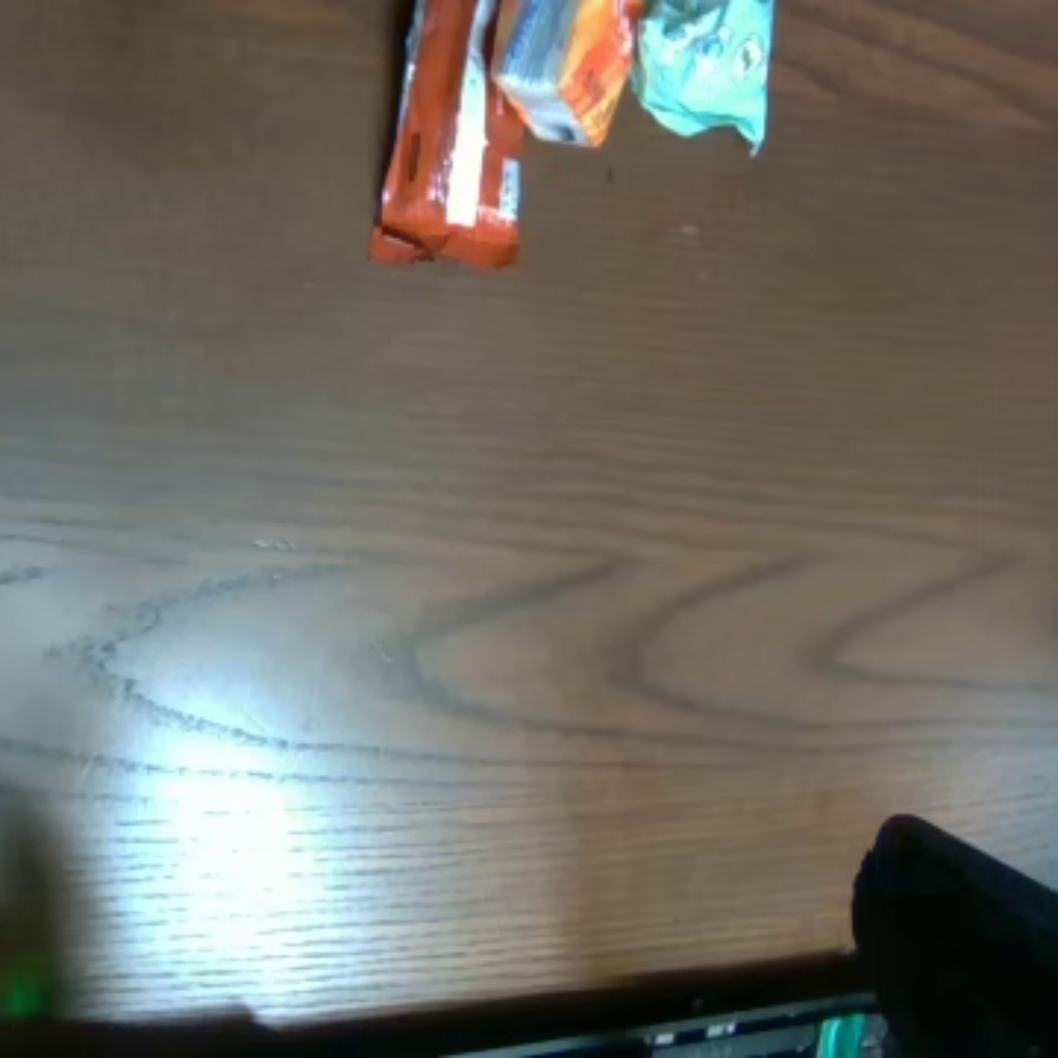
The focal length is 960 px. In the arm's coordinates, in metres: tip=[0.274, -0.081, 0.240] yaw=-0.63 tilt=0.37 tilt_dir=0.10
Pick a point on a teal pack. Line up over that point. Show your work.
Teal pack: at (700, 69)
Spot straight below the gripper: (194, 479)
Error right in the image ~ 0.158 m
Error up in the image ~ 0.133 m
Image right, in the arm's axes = (cos(yaw), sin(yaw)) = (cos(-0.63), sin(-0.63)) = (0.808, -0.589)
Image up, in the arm's axes = (-sin(yaw), cos(yaw)) = (0.589, 0.808)
Move = error right * image right + error up * image up = 0.158 * (0.808, -0.589) + 0.133 * (0.589, 0.808) = (0.206, 0.014) m
New position = tip + move = (0.274, -0.081) + (0.206, 0.014) = (0.480, -0.067) m
Length of the move = sqrt(0.206**2 + 0.014**2) = 0.206 m
Already lined up (within 0.02 m)? 0.206 >= 0.02, so no
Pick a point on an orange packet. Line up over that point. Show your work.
Orange packet: at (454, 177)
Spot straight below the gripper: (194, 479)
Error right in the image ~ 0.083 m
Error up in the image ~ 0.100 m
Image right, in the arm's axes = (cos(yaw), sin(yaw)) = (cos(-0.63), sin(-0.63)) = (0.808, -0.589)
Image up, in the arm's axes = (-sin(yaw), cos(yaw)) = (0.589, 0.808)
Move = error right * image right + error up * image up = 0.083 * (0.808, -0.589) + 0.100 * (0.589, 0.808) = (0.126, 0.032) m
New position = tip + move = (0.274, -0.081) + (0.126, 0.032) = (0.400, -0.049) m
Length of the move = sqrt(0.126**2 + 0.032**2) = 0.130 m
Already lined up (within 0.02 m)? 0.130 >= 0.02, so no
